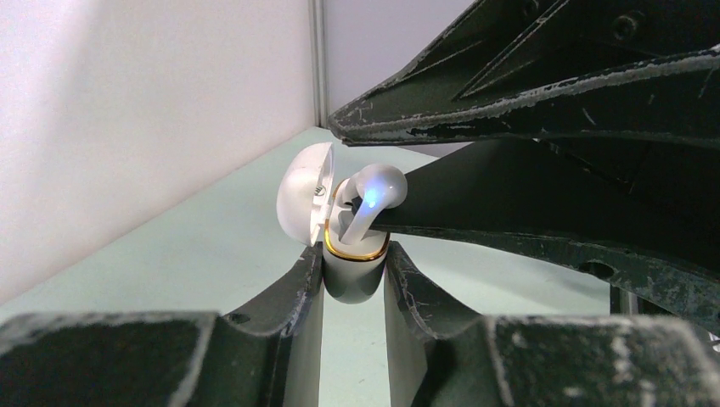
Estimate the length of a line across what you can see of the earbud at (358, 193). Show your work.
Real span ≈ 1.5 cm
Edges: (347, 181), (378, 214)
Span in the image = √((378 − 347)² + (214 − 181)²) = 45 px
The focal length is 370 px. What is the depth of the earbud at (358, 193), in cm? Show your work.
Depth = focal length × real span ÷ span in the image = 370 × 1.5 ÷ 45 = 12.3 cm
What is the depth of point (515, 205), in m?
0.11
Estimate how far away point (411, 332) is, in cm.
6.9
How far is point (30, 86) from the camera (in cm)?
44.6
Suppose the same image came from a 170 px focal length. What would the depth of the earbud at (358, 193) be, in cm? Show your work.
Depth = focal length × real span ÷ span in the image = 170 × 1.5 ÷ 45 = 5.7 cm
